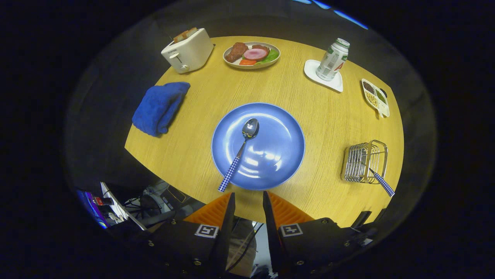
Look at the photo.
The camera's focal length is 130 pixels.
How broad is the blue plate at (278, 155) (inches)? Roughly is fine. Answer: around 8 inches
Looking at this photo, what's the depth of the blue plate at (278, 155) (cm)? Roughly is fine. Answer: around 27 centimeters
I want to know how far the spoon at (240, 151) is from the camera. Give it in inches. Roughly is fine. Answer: around 11 inches
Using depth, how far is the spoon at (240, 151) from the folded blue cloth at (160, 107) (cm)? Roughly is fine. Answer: around 26 centimeters
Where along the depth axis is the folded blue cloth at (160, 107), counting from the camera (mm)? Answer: around 270 millimeters
